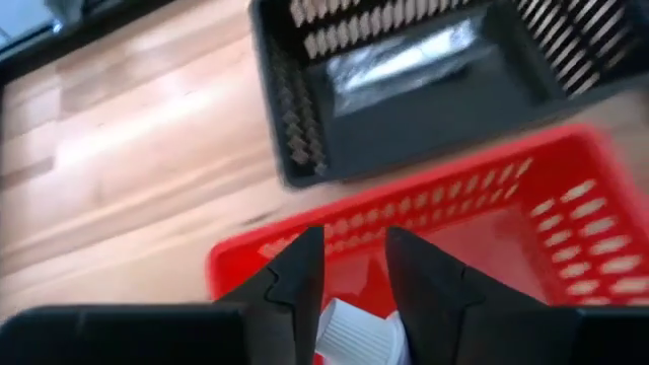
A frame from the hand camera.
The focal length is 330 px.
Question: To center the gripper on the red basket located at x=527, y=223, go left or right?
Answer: Should be right.

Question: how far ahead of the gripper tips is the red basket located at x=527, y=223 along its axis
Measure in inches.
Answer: About 1.9 inches along the axis.

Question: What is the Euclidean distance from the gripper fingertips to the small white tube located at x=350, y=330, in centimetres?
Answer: It's 3.0 centimetres.

